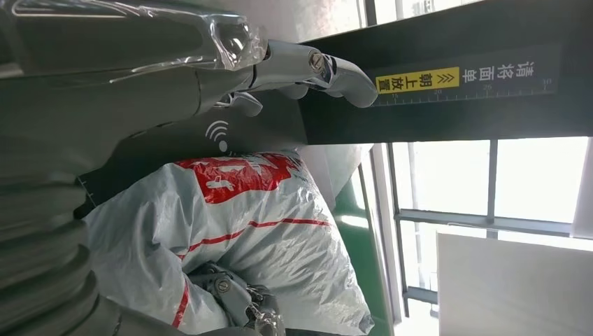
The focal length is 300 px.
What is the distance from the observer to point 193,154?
0.25 m

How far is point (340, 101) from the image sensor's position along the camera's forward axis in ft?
1.18
